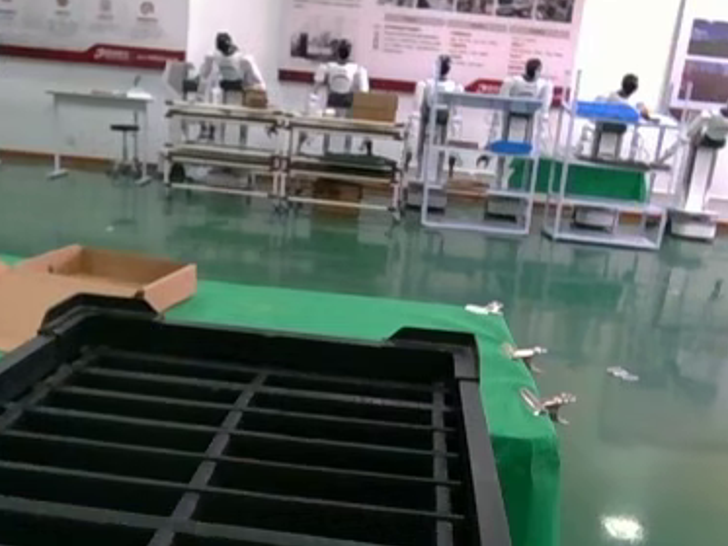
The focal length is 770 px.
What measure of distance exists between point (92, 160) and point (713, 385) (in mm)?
6306

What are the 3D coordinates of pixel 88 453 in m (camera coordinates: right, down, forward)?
(-0.167, 0.109, 0.453)

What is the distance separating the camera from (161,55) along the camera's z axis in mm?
7946

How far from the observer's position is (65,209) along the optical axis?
5.930 meters

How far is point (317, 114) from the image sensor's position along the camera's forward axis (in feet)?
23.567

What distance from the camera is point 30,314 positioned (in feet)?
3.574

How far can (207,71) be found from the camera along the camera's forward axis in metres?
7.343

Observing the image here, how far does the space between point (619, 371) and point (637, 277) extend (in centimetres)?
236.5

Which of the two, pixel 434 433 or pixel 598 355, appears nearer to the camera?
pixel 434 433

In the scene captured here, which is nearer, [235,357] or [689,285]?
[235,357]

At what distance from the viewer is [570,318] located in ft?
14.557

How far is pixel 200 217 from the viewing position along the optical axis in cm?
615.4

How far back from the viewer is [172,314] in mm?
1220

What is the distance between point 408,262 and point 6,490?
498.1 cm

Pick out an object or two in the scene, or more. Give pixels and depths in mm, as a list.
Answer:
- black container (490, 521): 372 mm

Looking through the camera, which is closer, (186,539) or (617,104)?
(186,539)

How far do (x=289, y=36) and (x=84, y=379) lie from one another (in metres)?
7.793

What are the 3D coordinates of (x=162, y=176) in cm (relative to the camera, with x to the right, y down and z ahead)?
(-197.8, -93.8, 763.5)
